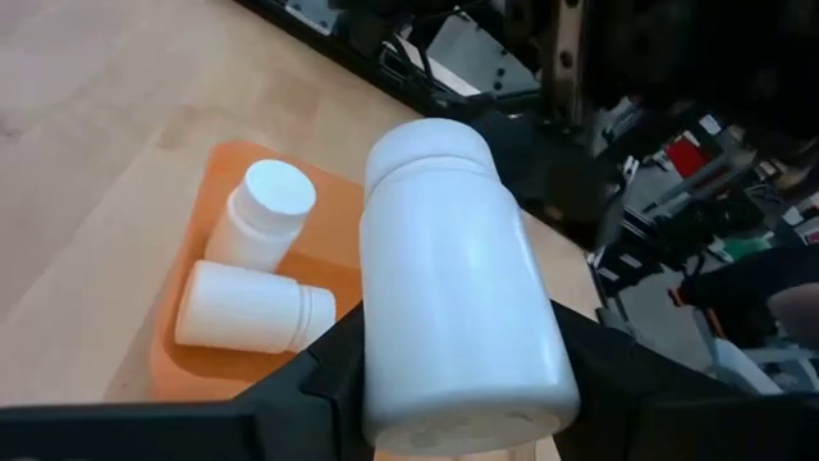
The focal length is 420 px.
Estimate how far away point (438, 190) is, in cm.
8.8
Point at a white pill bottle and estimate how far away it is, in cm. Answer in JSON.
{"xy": [470, 388], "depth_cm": 6.4}
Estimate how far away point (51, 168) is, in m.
0.217
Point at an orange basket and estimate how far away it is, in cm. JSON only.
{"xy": [197, 373], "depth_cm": 20.1}
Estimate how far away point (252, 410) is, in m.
0.037
